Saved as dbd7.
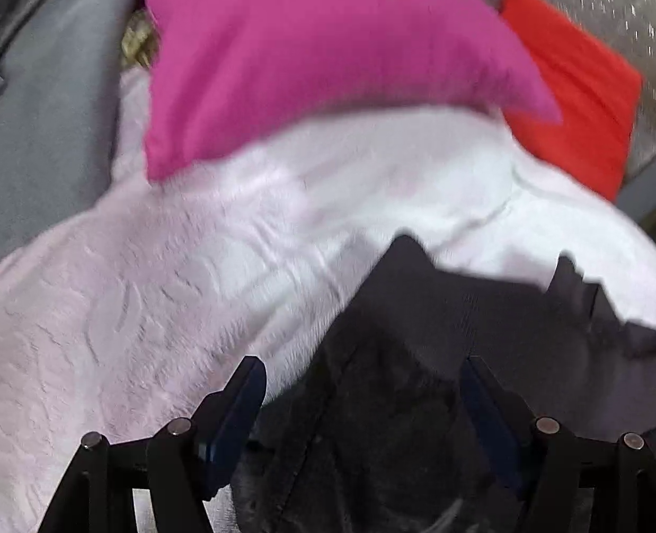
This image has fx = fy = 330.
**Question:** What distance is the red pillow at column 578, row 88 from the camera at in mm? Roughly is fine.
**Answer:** 381 mm from the camera.

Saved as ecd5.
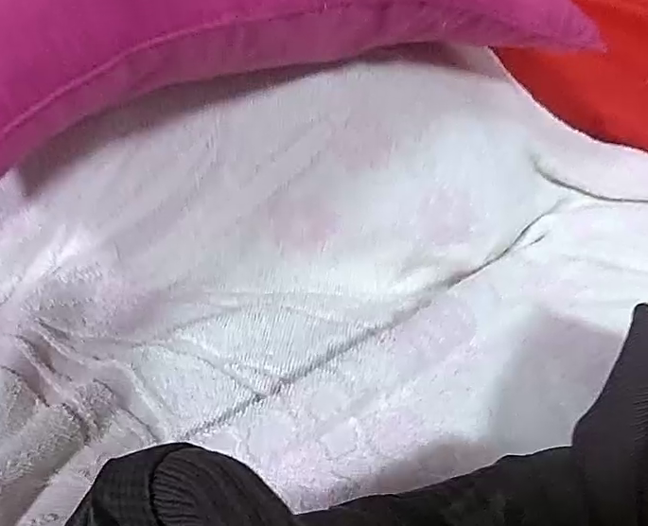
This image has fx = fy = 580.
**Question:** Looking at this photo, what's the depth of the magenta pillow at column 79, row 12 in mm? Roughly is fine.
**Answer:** Approximately 154 mm.

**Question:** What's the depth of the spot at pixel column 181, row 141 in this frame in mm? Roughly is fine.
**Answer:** I'd estimate 264 mm.

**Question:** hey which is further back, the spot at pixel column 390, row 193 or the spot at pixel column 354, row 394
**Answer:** I'd go with the spot at pixel column 390, row 193.

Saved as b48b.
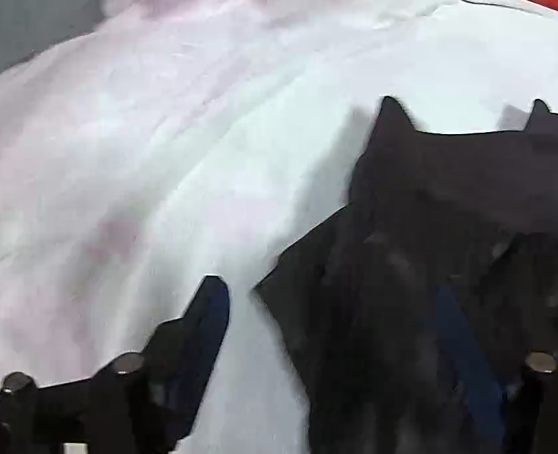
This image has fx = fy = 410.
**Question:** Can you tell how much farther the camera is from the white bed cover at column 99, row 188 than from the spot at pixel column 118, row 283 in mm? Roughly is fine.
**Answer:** Something like 32 mm.

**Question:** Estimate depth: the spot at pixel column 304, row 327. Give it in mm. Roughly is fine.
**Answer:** Maybe 180 mm.

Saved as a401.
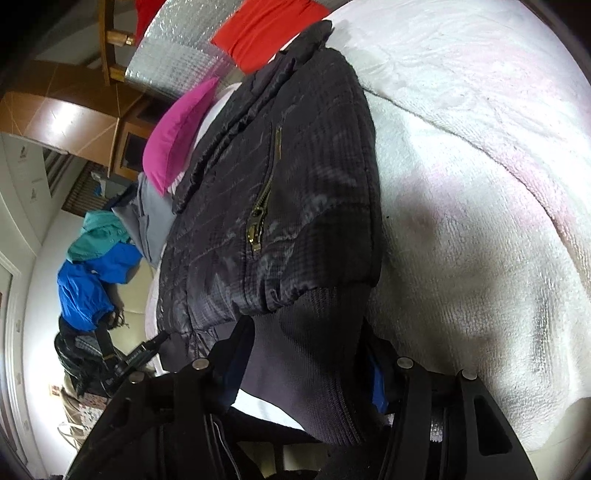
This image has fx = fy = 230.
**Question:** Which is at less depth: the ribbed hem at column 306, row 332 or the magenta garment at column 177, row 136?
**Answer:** Should be the ribbed hem.

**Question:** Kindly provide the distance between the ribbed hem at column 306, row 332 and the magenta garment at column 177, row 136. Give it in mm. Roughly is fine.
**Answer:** About 665 mm, straight-line.

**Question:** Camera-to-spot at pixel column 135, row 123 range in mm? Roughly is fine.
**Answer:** Roughly 675 mm from the viewpoint.

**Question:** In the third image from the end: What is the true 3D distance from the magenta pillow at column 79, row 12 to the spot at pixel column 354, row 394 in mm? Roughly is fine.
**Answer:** 171 mm or so.

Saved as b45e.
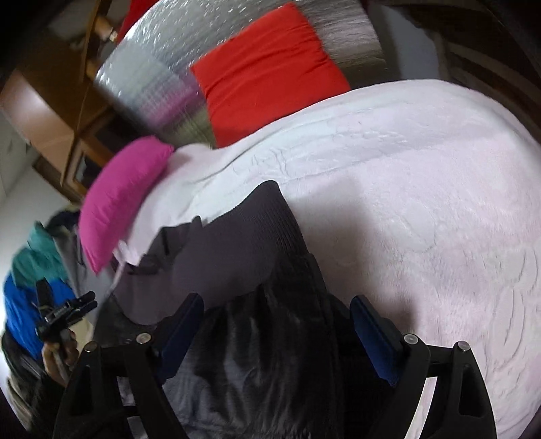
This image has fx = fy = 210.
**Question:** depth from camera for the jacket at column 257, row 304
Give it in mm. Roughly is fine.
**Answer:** The jacket at column 257, row 304 sits about 154 mm away.

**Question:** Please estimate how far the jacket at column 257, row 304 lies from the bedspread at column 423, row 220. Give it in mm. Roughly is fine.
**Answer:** 154 mm or so.

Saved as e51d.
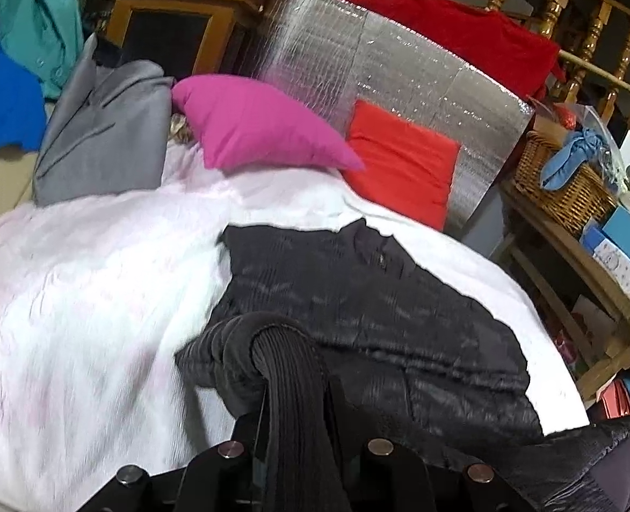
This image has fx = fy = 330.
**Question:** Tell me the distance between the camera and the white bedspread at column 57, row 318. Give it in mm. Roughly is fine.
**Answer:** I'd say 275 mm.

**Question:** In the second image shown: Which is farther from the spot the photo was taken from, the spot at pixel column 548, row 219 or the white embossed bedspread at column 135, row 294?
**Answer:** It's the spot at pixel column 548, row 219.

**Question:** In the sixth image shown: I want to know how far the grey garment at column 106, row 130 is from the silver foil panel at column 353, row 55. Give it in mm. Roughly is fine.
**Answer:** Roughly 768 mm in a straight line.

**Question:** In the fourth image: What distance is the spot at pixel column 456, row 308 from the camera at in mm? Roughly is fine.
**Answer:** Looks like 74 mm.

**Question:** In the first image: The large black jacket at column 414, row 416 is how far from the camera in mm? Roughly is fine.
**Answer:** Roughly 154 mm.

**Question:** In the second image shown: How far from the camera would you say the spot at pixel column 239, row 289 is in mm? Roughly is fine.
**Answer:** Close to 257 mm.

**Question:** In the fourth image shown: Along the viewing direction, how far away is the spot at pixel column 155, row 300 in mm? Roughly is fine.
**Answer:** Looks like 592 mm.

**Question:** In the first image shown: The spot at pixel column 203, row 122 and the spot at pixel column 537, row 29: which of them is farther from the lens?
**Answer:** The more distant is the spot at pixel column 537, row 29.

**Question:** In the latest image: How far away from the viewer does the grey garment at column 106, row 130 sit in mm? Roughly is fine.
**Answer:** I'd estimate 495 mm.

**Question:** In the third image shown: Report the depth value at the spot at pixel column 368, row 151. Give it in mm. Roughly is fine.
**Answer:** The depth is 245 mm.

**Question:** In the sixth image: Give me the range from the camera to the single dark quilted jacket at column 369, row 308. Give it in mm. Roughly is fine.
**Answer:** Somewhere near 435 mm.

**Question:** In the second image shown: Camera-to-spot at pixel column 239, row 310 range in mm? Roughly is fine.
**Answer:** It's 251 mm away.

